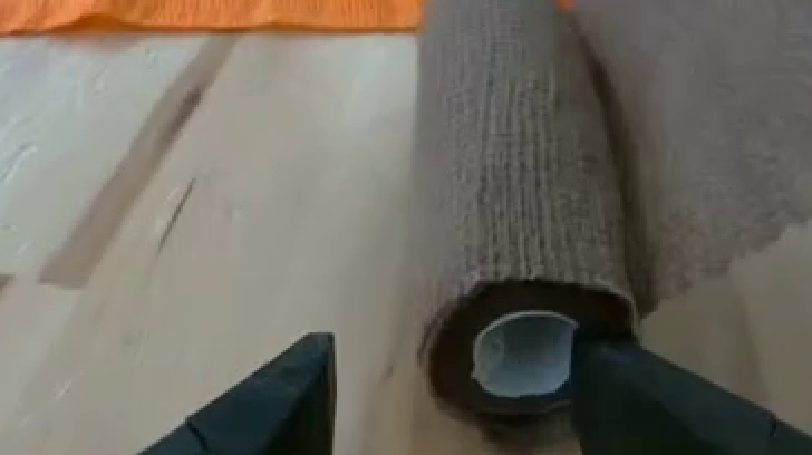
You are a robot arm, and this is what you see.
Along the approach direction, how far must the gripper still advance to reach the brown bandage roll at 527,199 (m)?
The remaining forward travel before the fingers are even with the brown bandage roll at 527,199 is 0.012 meters.
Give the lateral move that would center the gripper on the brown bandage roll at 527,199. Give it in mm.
The lateral move that lines the hand up with the brown bandage roll at 527,199 is 13 millimeters to the right.
